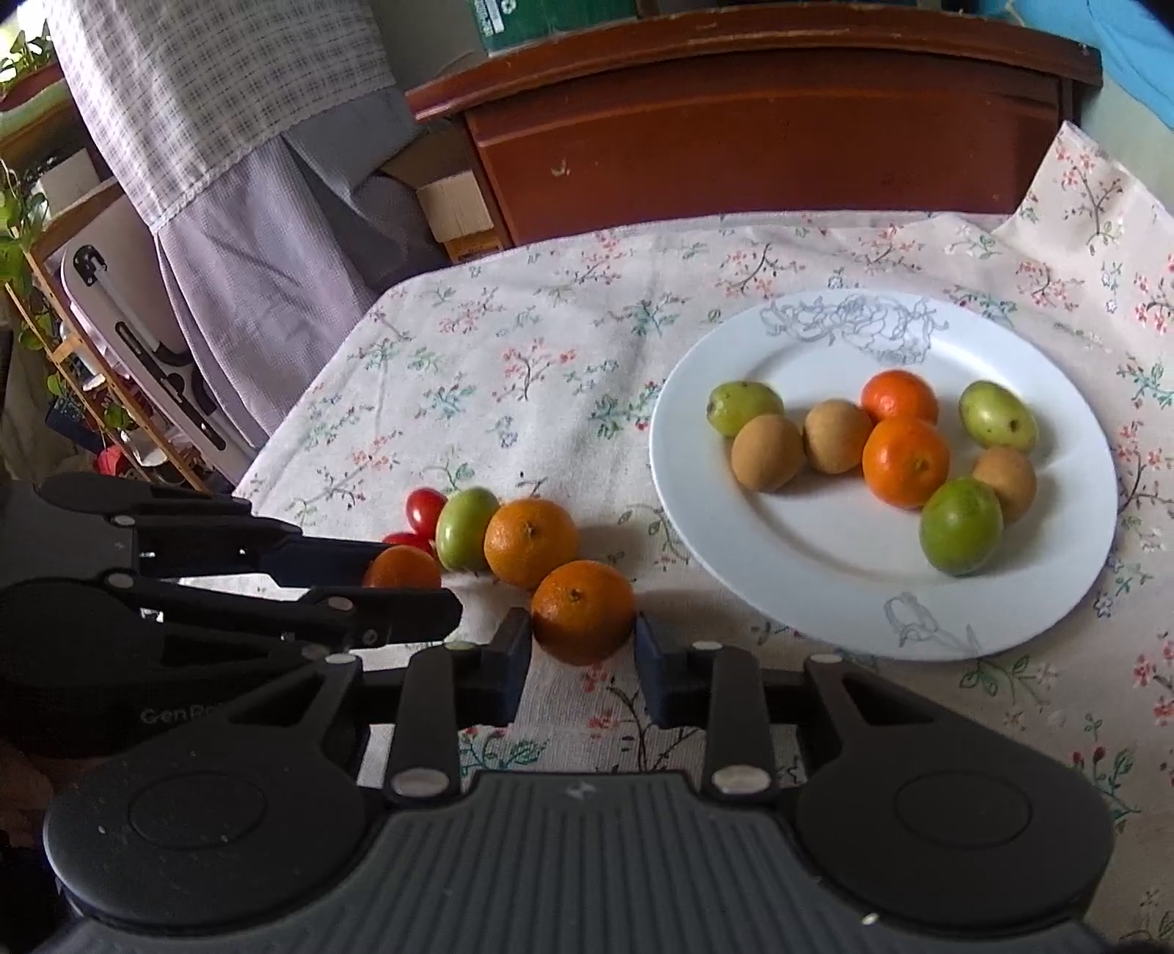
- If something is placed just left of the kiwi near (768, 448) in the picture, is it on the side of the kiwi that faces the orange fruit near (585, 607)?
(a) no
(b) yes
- (b)
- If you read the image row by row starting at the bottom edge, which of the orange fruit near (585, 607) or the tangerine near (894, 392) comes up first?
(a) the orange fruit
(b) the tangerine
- (a)
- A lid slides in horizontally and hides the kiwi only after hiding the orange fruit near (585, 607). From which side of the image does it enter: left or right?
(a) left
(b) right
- (a)
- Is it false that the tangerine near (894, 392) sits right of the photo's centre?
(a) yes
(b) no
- (b)
